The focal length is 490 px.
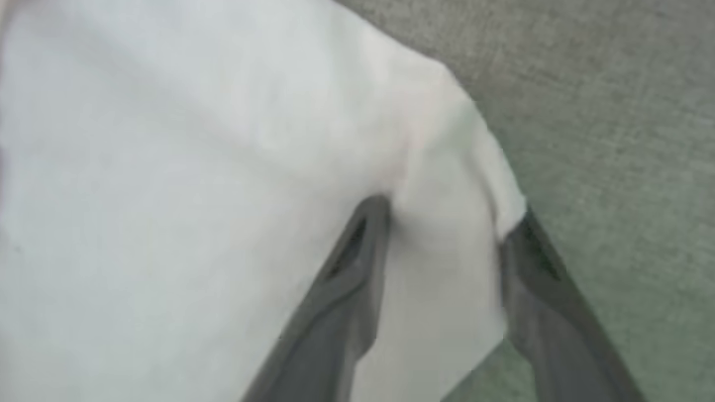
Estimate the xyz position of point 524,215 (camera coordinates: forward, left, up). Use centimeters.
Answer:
(9.3, -3.3, -0.3)

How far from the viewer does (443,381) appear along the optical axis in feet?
0.343

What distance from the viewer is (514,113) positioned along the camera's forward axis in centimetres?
9.0

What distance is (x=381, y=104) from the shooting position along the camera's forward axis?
95 mm

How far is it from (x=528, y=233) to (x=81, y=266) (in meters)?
0.089

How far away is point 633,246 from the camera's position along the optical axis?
0.092 metres

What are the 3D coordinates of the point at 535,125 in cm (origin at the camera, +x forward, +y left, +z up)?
(9.0, -3.4, 1.5)

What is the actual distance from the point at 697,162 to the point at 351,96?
71 mm

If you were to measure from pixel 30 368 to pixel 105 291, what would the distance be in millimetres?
25

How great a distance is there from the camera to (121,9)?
0.098 metres

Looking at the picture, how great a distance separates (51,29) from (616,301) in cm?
12.5

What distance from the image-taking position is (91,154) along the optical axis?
10.2 cm

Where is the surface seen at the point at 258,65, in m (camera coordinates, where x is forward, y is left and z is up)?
(0.097, 0.019, 0.026)

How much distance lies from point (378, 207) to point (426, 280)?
0.019 metres

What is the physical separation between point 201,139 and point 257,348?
0.044m

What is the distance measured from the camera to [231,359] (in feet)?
0.346

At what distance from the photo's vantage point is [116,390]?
0.111 metres

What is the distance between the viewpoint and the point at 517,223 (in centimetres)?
9.2
